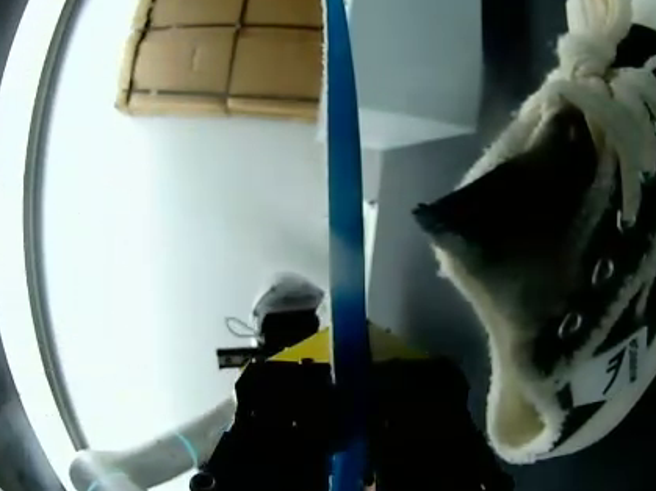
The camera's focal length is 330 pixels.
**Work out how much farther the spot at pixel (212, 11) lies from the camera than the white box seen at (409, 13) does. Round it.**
roughly 95 cm

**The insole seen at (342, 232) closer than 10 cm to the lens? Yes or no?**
yes

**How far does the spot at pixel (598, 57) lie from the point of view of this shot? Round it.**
roughly 7 cm

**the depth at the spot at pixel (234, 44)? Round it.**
roughly 124 cm

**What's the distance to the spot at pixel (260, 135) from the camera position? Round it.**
roughly 144 cm

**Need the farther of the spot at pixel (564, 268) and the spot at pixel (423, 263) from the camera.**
the spot at pixel (423, 263)

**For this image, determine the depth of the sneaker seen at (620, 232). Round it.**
roughly 7 cm

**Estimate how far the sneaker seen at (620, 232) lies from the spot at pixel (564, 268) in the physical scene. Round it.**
roughly 2 cm

